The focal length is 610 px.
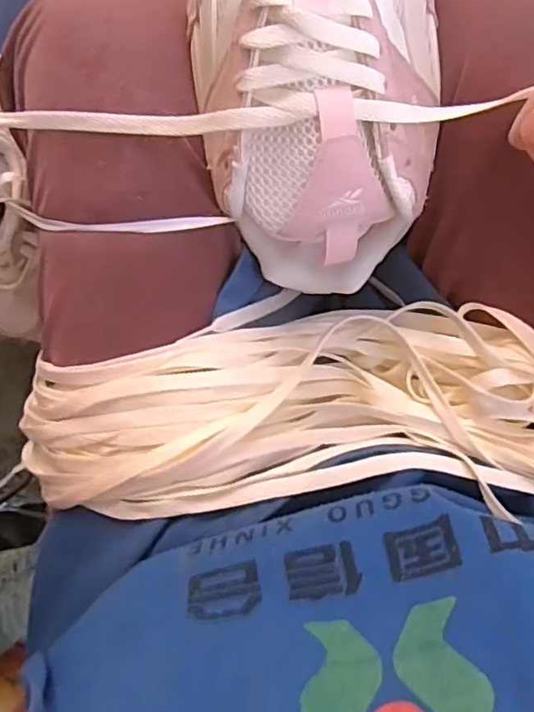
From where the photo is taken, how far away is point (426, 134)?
252mm

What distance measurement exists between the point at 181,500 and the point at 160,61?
0.21m

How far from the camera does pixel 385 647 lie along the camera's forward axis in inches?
9.39

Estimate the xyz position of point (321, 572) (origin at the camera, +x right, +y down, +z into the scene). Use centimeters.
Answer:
(2.3, 8.7, 25.9)

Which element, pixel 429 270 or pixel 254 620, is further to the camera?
pixel 429 270

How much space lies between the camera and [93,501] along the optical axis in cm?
31.4

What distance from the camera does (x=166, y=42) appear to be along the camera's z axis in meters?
0.27

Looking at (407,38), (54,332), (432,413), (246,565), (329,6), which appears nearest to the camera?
(329,6)

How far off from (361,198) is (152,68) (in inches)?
4.44

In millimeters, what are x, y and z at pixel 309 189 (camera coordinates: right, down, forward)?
(18, -69, 244)

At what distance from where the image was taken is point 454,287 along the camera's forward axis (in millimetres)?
301

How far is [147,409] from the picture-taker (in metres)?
0.31

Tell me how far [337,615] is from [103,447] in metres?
0.14

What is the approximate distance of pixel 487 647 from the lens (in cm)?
22.7

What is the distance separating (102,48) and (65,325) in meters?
0.14

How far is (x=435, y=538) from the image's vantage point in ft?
0.82

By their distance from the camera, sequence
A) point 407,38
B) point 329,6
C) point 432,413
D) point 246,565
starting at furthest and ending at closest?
1. point 432,413
2. point 246,565
3. point 407,38
4. point 329,6

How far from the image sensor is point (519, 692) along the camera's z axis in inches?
8.47

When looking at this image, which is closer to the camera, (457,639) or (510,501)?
(457,639)

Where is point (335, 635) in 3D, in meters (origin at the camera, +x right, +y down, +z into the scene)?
(0.027, 0.105, 0.244)

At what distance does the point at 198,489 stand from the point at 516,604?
147mm

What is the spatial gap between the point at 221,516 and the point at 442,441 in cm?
11.2

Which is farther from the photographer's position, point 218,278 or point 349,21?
point 218,278
